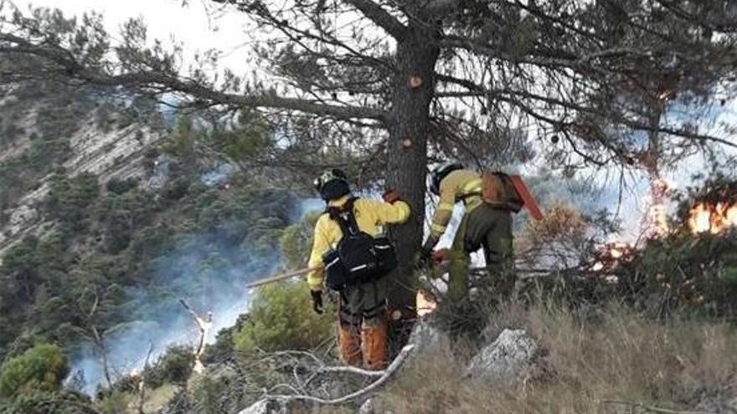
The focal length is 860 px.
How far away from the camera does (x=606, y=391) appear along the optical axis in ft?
12.4

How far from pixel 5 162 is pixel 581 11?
234ft

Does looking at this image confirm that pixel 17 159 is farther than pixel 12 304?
Yes

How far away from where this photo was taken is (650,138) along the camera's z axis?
7.12 m

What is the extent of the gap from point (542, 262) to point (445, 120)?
6.94 ft

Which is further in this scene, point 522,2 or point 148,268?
point 148,268

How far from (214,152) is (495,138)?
8.22ft

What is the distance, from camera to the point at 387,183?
24.2ft

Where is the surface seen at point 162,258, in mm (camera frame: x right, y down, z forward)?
(-13767, 3407, 57156)

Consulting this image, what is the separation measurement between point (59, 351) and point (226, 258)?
3269 cm

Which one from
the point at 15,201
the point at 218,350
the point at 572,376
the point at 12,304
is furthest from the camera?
the point at 15,201

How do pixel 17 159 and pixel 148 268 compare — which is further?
pixel 17 159

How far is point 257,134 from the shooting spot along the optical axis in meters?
7.63

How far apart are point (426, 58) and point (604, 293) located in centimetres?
266

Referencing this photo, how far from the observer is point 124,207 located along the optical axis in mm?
62250

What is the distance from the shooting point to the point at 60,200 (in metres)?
64.2

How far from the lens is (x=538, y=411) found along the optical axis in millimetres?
3865

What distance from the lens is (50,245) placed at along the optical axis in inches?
2235

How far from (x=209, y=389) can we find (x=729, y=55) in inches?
149

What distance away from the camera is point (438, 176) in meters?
7.14

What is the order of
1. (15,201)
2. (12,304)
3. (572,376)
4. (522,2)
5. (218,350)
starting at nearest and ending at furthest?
(572,376)
(522,2)
(218,350)
(12,304)
(15,201)

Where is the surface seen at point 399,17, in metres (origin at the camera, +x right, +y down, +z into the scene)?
(0.25, -1.58, 7.11)

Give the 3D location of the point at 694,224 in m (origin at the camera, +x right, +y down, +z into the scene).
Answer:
(2.35, 0.13, 6.18)
